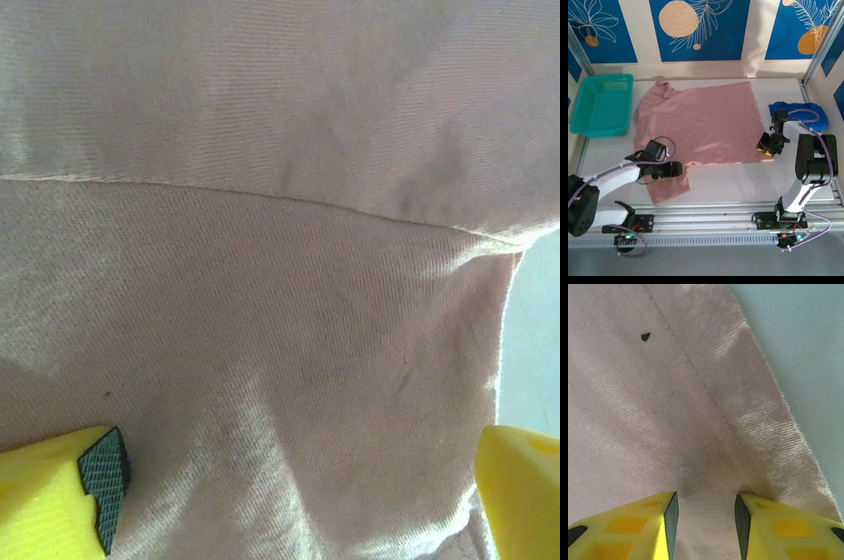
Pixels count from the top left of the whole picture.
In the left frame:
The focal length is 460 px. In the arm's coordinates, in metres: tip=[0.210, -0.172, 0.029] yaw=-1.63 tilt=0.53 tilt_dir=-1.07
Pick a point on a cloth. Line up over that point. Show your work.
Cloth: pixel (302, 350)
Where the gripper would land: (274, 424)
Error right in the picture ≈ 0.007 m
Error up in the picture ≈ 0.017 m
Picture right, in the arm's axes = (cos(yaw), sin(yaw)) = (cos(-1.63), sin(-1.63)) = (-0.059, -0.998)
Picture up, in the arm's axes = (-sin(yaw), cos(yaw)) = (0.998, -0.059)
Move = error right × picture right + error up × picture up = 0.007 × (-0.059, -0.998) + 0.017 × (0.998, -0.059) = (0.017, -0.008) m
New position = tip + move = (0.210, -0.172) + (0.017, -0.008) = (0.227, -0.180) m
Length of the move = √(0.017² + (-0.008)²) = 0.019 m
Lined up to begin with (within 0.02 m)? 0.019 < 0.02, so yes
